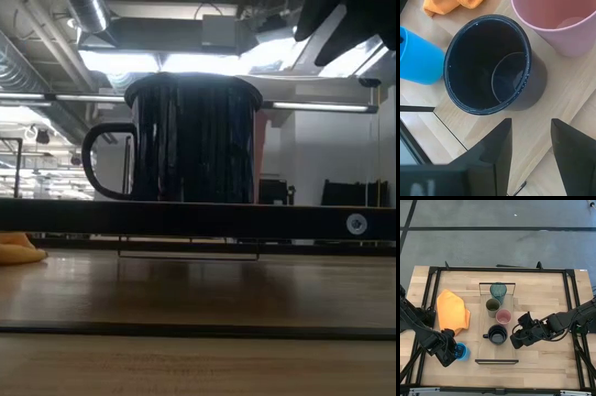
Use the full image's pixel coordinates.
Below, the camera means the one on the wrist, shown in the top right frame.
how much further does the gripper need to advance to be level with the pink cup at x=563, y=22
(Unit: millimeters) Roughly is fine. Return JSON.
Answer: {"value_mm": 170}
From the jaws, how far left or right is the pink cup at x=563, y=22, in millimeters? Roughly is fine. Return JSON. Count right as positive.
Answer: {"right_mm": 51}
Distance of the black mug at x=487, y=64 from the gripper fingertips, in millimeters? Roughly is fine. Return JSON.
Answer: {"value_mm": 172}
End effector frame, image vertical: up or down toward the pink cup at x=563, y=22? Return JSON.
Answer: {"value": "up"}
